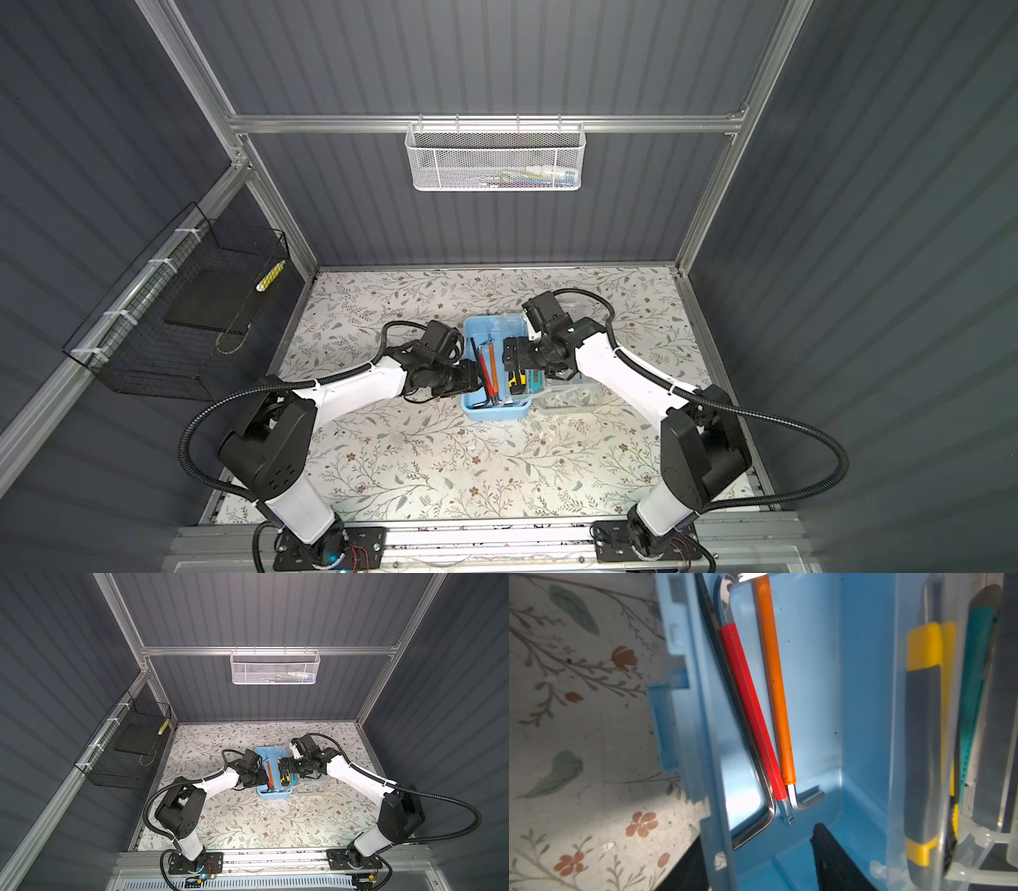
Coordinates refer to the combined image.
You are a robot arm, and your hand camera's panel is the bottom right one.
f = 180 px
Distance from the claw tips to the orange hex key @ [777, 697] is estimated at nine centimetres.
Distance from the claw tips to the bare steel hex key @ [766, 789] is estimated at six centimetres.
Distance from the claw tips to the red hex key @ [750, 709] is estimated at eight centimetres.
